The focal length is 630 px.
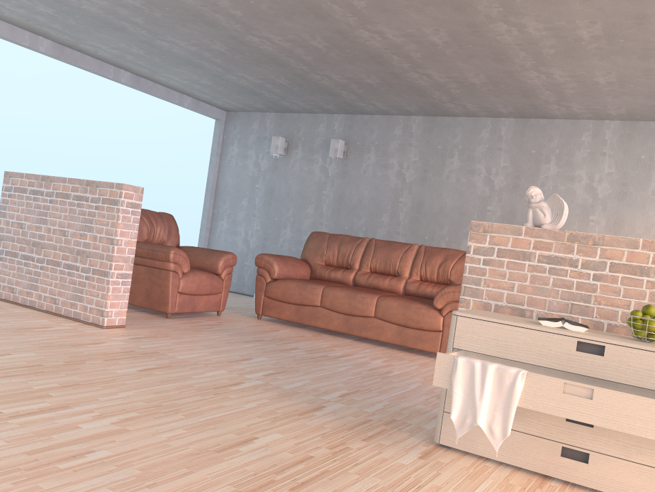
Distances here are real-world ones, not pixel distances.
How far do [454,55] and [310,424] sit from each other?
11.0 ft

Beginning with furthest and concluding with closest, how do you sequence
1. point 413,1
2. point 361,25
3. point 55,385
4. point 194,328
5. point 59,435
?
point 194,328
point 361,25
point 413,1
point 55,385
point 59,435

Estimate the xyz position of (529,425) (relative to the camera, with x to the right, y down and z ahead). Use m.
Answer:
(0.84, 0.75, 2.62)

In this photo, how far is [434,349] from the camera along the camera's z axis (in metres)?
5.30

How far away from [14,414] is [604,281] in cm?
261

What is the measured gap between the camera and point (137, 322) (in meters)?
5.01

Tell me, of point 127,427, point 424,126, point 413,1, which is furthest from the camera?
point 424,126

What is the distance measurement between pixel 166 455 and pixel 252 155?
21.7ft

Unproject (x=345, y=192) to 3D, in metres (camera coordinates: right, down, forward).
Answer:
(0.22, -0.66, 7.79)

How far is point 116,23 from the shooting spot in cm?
545

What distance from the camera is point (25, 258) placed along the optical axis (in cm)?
501

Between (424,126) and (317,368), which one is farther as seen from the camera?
(424,126)

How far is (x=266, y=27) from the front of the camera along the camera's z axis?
16.4 feet

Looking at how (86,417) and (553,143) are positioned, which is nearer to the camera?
(86,417)

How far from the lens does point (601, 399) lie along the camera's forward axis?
7.57 feet

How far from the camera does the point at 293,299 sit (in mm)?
5981

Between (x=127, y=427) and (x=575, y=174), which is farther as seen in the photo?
(x=575, y=174)

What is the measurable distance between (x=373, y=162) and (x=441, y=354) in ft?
17.1

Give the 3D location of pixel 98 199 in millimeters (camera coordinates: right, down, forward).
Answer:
(-1690, -340, 4639)

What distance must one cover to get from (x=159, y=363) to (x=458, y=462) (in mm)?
1878

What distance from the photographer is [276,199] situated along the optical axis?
8.29 meters

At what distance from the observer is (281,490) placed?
2.07 metres

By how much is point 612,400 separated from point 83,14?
16.5ft
